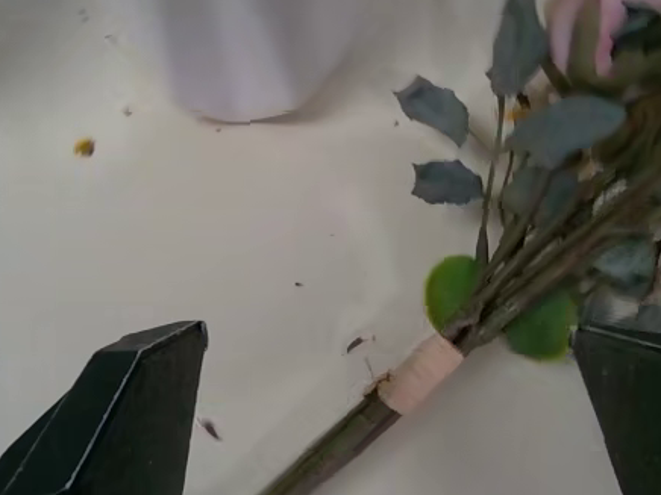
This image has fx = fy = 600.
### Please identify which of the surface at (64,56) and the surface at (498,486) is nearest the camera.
the surface at (498,486)

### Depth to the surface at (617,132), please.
178 mm

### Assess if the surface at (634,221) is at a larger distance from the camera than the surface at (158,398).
yes

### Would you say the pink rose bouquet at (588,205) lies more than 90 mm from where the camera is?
yes

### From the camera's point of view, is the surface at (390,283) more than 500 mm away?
no

